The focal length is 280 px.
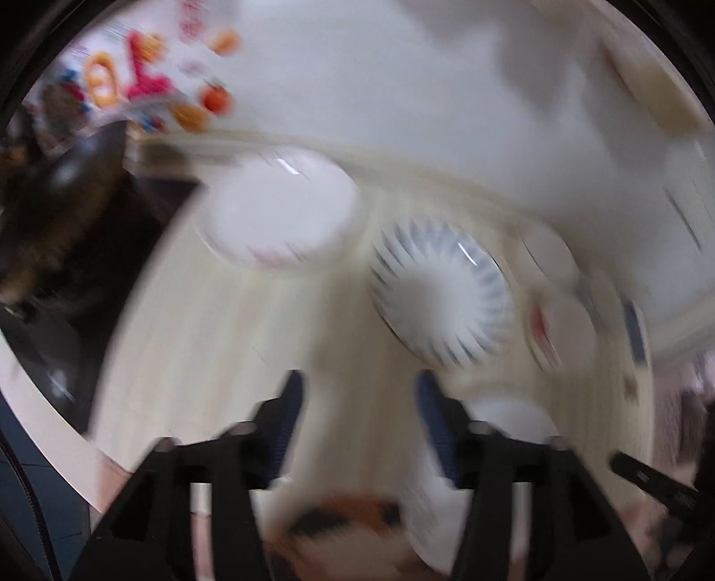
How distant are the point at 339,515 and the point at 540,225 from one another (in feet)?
1.543

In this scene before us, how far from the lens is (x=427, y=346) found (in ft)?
0.986

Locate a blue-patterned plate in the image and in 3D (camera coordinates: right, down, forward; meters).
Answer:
(440, 299), at (0.100, -0.005, 0.328)

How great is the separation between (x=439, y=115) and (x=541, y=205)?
0.707ft

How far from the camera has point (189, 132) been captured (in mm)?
335

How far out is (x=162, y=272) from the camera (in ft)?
0.931

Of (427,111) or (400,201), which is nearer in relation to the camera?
(427,111)

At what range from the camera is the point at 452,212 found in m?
0.393

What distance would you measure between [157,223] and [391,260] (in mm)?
344

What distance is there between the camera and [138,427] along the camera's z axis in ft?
0.677

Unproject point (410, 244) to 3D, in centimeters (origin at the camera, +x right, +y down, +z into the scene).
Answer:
(6.8, -7.9, 35.5)

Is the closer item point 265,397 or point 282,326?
point 265,397

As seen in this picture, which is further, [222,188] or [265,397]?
[222,188]

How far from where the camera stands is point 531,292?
0.350m

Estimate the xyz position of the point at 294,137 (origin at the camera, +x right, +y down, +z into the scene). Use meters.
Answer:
(-0.095, -0.245, 0.344)

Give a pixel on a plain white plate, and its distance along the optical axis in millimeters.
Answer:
(277, 213), 343 millimeters

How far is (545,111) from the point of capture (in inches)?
8.25

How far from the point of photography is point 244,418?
23.9 centimetres

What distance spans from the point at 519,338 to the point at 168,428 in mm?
442
